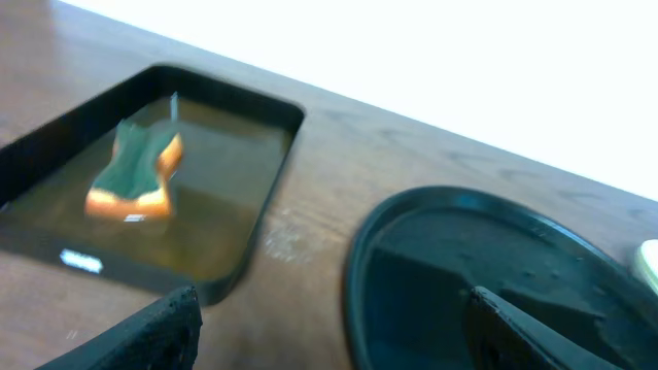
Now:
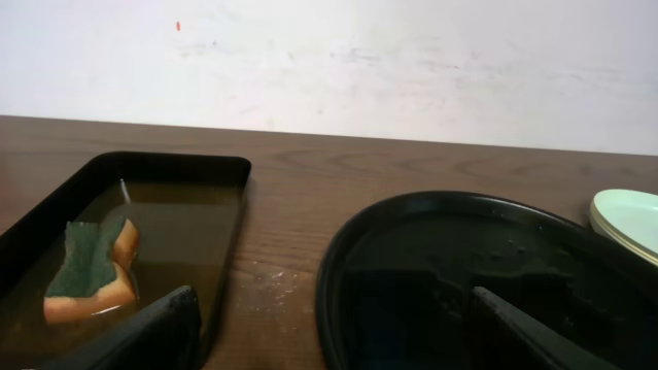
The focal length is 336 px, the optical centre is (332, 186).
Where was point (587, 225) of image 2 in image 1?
[627, 268]
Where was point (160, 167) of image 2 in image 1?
[214, 91]
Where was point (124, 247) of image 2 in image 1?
[167, 161]
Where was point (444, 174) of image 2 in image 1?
[491, 177]
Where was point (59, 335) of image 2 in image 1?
[95, 228]
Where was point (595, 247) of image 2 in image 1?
[634, 295]
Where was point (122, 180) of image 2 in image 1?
[174, 94]
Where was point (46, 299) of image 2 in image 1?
[92, 189]
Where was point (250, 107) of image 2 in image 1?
[312, 56]
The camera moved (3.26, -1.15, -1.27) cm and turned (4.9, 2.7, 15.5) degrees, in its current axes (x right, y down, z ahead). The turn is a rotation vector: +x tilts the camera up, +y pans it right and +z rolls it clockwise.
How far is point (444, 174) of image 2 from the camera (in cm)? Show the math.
In image 1: (491, 177)
Lens distortion: small
With the camera's turn undone = (491, 177) rotated by (-4.9, -2.7, -15.5) degrees = (468, 166)
Parallax in x = 468 - 444 = 24 px
Pixels from centre = 468 - 332 = 136 px
Depth = (focal length * move right - pixels from centre * move ahead) / parallax = (336 * 3.26 - 136 * (-1.27)) / 24 = (1095.36 - (-172.72)) / 24 = 1268.08 / 24 = 52.8 cm
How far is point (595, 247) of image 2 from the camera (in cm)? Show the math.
In image 1: (634, 295)
Lens distortion: small
With the camera's turn undone = (634, 295) rotated by (-4.9, -2.7, -15.5) degrees = (634, 240)
Parallax in x = 634 - 595 = 39 px
Pixels from centre = 634 - 332 = 302 px
Depth = (focal length * move right - pixels from centre * move ahead) / parallax = (336 * 3.26 - 302 * (-1.27)) / 39 = (1095.36 - (-383.54)) / 39 = 1478.9 / 39 = 37.9 cm
